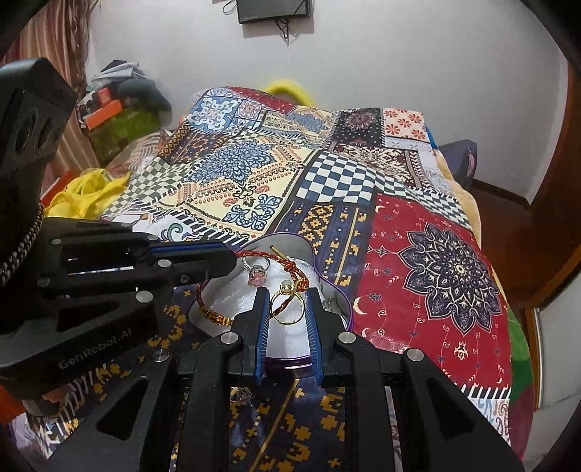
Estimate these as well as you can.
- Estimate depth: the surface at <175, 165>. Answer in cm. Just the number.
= 44.6
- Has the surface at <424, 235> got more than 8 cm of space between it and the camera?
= Yes.
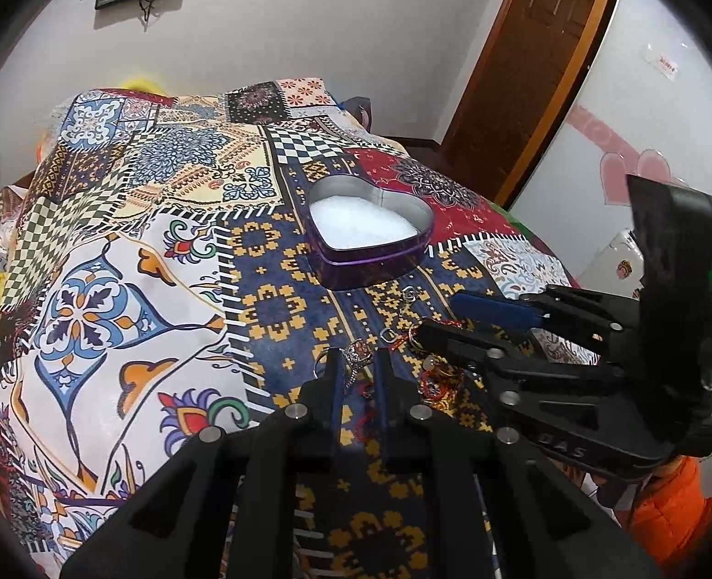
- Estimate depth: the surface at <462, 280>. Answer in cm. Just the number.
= 20.5
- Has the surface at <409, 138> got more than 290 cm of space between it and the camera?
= No.
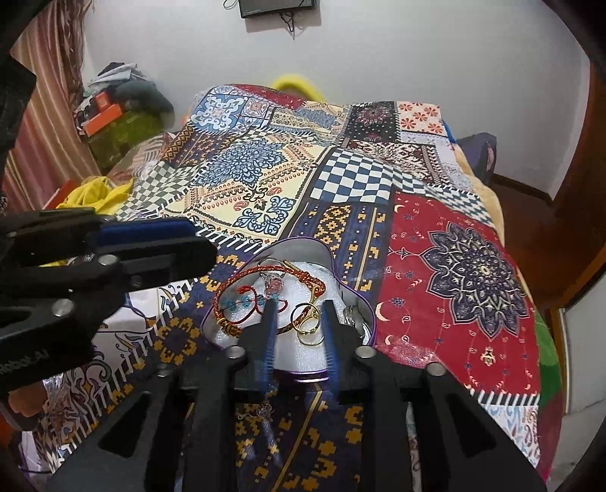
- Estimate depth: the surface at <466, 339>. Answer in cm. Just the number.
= 11.8
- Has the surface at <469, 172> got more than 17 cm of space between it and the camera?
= Yes.
